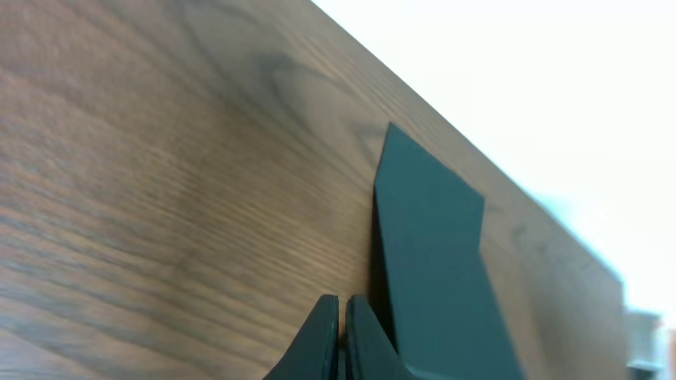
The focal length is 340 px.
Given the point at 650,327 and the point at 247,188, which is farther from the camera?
the point at 650,327

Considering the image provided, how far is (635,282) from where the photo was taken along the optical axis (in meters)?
0.84

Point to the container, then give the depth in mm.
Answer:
[433, 253], 362 mm

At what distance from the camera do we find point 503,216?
1.719ft

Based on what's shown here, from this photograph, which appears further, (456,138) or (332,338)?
(456,138)

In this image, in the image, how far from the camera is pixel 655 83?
1.172 feet

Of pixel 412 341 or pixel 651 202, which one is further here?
pixel 651 202

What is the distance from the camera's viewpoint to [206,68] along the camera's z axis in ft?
0.88

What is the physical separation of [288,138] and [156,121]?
106mm

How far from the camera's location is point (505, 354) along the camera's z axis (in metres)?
0.34

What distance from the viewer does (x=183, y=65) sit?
25.6 centimetres

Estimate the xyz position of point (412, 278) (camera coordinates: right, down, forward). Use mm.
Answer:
(64, 79, 310)

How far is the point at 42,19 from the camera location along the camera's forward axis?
0.21m

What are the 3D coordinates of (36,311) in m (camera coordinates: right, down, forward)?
(-0.167, 0.066, 0.186)

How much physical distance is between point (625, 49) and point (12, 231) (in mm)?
508

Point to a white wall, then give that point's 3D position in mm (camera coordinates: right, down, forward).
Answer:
(549, 95), at (248, -113, 404)

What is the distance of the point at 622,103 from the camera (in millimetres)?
390

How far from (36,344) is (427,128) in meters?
0.41

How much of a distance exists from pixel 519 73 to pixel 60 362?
18.49 inches
